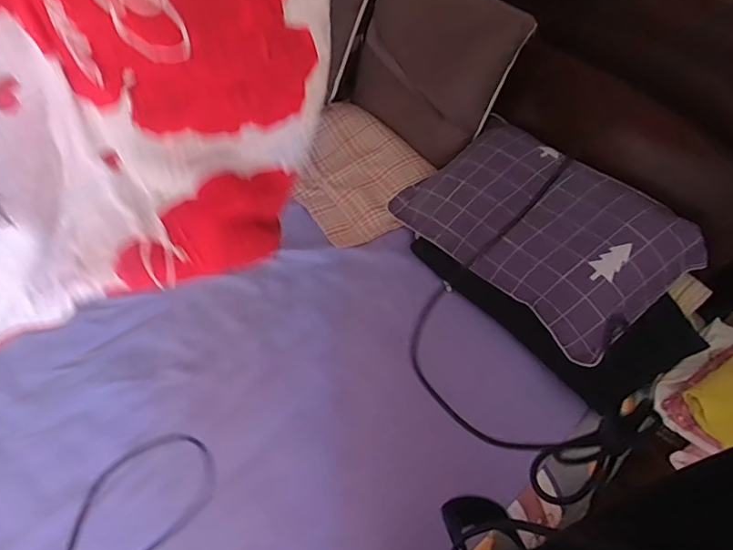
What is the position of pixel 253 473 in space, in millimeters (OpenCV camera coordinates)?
(-180, 317, 814)

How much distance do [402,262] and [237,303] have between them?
14.56 inches

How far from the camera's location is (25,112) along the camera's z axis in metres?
0.705

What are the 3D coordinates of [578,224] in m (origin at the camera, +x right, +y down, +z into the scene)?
(0.416, -0.098, 0.998)

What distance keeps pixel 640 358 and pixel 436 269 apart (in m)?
0.440

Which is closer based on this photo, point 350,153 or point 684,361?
point 684,361

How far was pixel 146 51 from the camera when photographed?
672mm

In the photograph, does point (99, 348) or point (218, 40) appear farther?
point (99, 348)

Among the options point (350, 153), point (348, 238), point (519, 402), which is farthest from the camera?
point (350, 153)

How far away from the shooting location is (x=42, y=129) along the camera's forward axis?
0.727 metres

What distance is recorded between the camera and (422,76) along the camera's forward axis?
1.209 m

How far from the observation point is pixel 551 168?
1070mm

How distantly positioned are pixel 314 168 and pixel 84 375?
69.9cm

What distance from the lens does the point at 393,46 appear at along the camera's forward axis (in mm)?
1231

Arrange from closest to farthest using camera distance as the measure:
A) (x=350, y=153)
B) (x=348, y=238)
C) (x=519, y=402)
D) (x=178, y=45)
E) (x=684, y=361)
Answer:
(x=178, y=45) < (x=519, y=402) < (x=684, y=361) < (x=348, y=238) < (x=350, y=153)

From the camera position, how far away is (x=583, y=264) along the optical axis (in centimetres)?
96.2

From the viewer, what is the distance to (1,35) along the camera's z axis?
2.110ft

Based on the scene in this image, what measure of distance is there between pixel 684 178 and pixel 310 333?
85.7 centimetres

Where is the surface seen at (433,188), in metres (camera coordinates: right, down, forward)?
(0.156, -0.200, 1.179)

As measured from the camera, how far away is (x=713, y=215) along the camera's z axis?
1089mm

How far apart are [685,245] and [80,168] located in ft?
3.464

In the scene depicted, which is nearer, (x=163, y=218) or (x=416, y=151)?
(x=163, y=218)

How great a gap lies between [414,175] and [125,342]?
29.23 inches
